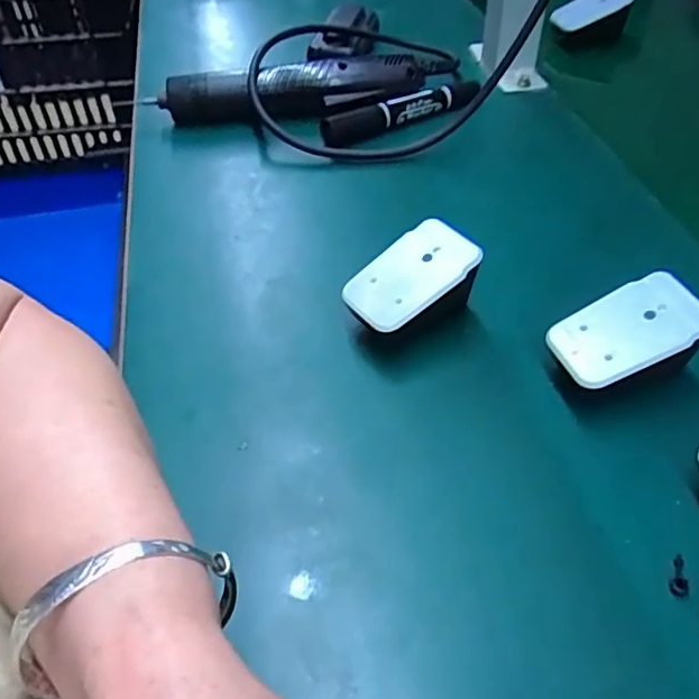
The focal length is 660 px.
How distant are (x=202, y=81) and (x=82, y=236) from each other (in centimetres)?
48.3

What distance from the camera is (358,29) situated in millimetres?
563

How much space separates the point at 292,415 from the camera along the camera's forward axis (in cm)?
31.8

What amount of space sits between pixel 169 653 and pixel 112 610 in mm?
21

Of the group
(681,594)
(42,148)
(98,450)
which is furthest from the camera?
(42,148)

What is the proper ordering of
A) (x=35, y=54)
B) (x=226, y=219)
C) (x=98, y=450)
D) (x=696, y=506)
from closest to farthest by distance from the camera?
(x=98, y=450) → (x=696, y=506) → (x=226, y=219) → (x=35, y=54)

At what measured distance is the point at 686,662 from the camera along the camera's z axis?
23.9cm

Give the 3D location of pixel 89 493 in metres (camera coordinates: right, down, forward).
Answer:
(-0.083, 0.046, 0.212)

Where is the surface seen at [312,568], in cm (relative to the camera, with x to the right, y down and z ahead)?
(-1.5, 8.9, 26.8)

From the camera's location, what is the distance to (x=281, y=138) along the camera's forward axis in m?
0.48

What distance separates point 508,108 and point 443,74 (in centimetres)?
6.0

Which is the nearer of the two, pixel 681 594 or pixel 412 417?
pixel 681 594

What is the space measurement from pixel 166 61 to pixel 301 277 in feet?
1.20

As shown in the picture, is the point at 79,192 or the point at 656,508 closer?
the point at 656,508

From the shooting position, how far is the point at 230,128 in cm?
50.3

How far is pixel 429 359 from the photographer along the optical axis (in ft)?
1.13

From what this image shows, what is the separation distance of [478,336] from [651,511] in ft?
0.40

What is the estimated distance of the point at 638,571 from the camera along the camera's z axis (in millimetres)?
262

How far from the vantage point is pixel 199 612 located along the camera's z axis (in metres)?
0.18

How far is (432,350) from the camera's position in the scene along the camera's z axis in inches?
13.64

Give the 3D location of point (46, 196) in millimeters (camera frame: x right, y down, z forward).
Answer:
(-414, -209, 901)

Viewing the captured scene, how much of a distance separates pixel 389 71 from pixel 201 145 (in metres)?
0.15

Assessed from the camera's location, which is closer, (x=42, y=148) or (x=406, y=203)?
(x=406, y=203)
